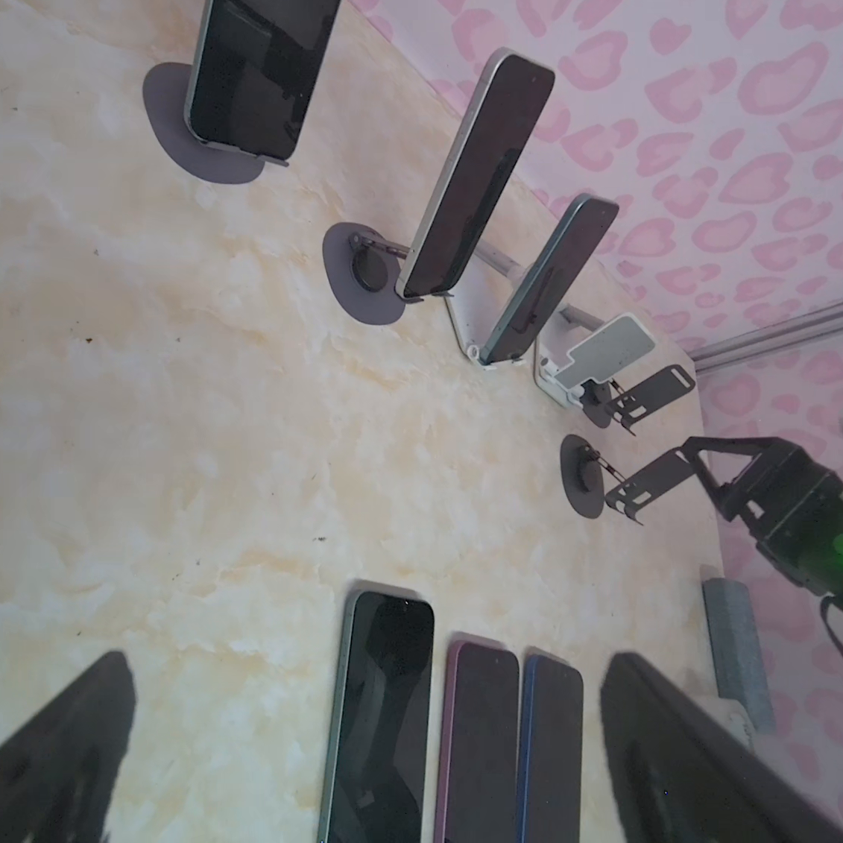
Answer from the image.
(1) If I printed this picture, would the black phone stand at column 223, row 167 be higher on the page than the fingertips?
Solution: Yes.
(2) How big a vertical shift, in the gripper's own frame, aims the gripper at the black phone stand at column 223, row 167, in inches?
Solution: Go 2.5 inches up.
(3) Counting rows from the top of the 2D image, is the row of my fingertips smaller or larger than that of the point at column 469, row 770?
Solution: The row number is smaller for the fingertips.
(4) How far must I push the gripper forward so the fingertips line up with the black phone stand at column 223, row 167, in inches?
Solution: 12.1 inches along the approach axis.
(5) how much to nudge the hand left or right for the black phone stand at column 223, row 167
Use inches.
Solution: 3.9 inches left, roughly.
